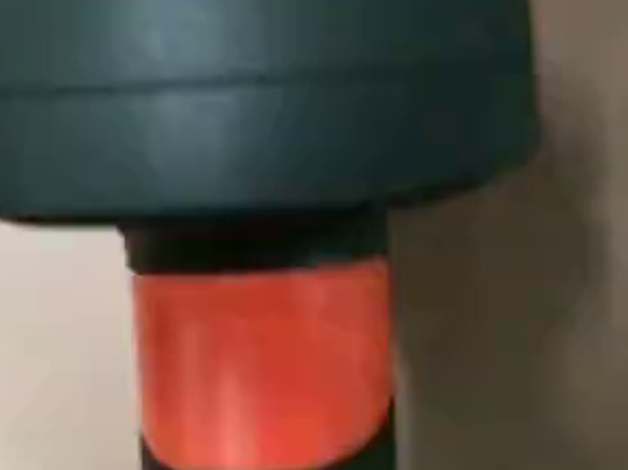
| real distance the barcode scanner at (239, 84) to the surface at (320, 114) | 0.7 cm |
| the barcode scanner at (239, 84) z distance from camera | 7.3 cm |
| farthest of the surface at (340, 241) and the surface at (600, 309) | The surface at (600, 309) |
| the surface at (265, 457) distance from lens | 9.7 cm |
